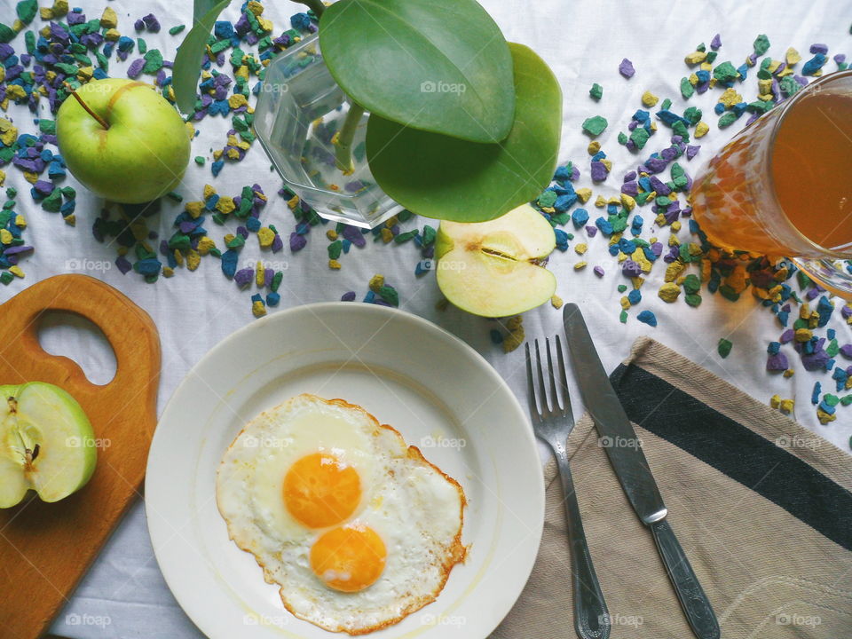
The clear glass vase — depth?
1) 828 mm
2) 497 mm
2) 497 mm
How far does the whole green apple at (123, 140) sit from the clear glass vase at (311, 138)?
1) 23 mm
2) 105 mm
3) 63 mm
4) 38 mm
2) 105 mm
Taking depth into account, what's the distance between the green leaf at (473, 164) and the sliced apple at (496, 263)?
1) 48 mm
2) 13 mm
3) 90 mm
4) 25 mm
3) 90 mm
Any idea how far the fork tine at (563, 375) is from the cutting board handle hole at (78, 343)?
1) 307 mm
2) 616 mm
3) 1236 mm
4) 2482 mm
1) 307 mm
